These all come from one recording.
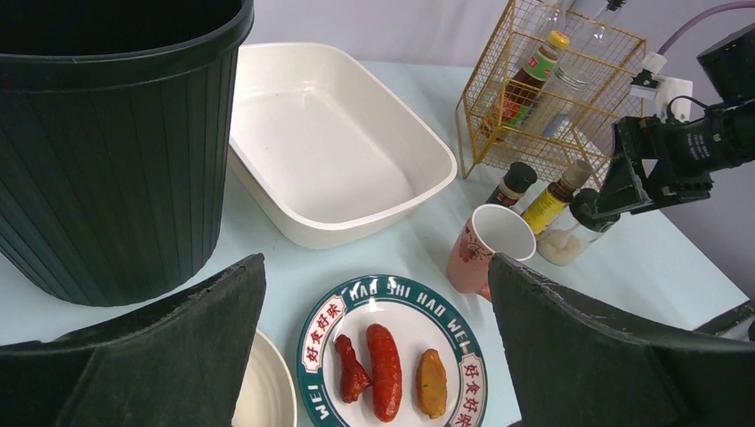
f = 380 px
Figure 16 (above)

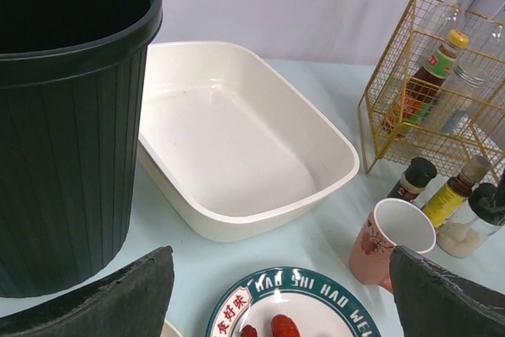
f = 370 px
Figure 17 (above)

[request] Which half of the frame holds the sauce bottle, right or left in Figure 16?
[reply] right
